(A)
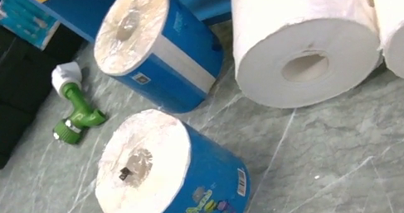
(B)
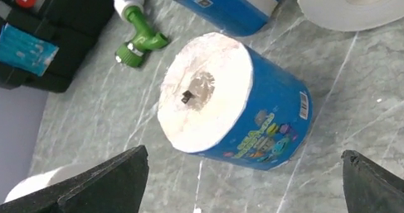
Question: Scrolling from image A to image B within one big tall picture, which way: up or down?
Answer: down

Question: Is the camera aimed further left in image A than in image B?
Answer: no

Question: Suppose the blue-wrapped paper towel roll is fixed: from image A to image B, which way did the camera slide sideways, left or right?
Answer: left

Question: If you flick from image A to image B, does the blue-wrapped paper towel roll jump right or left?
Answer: right

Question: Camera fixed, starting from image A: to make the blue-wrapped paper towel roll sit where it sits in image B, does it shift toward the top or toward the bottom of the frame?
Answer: toward the top

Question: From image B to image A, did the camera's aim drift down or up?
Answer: up

